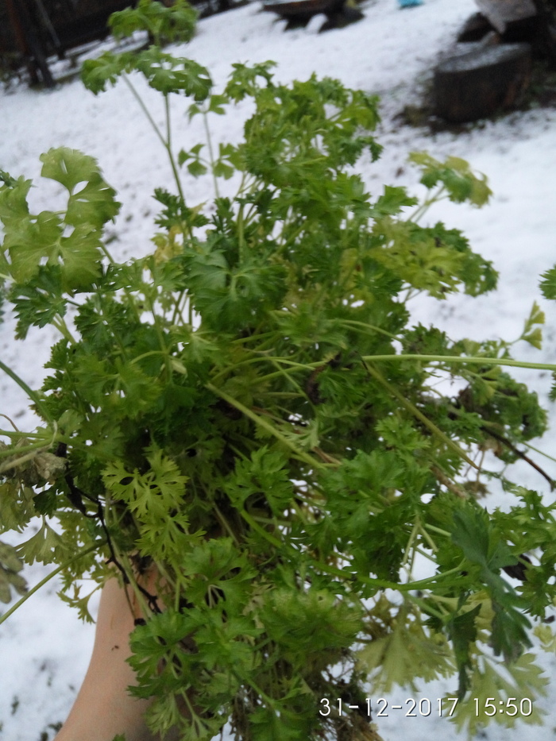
[request] Looking at this photo, is the parsley stem at (264,426) or the thin green stalk at (386,583) farther from where the picture was taken?
[reply] the parsley stem
[request] What distance separates the thin green stalk at (386,583) from the green leaf at (89,194)?
[reply] around 23.3 centimeters
[request] Estimate the camera's range to the green leaf at (89,194).
[reply] around 37.7 centimeters
[request] Estimate the distance between the camera and point (221,558).
[reply] around 37.2 centimeters
